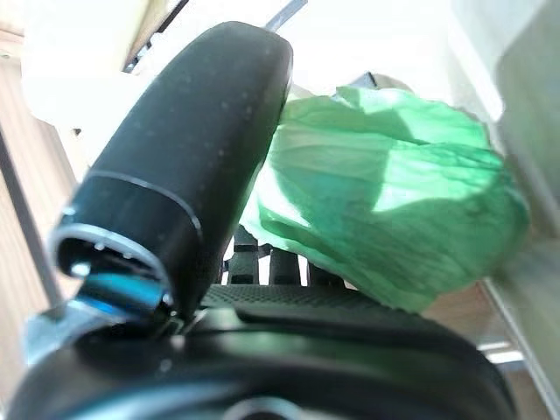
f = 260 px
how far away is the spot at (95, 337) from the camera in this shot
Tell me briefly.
4.6 centimetres.

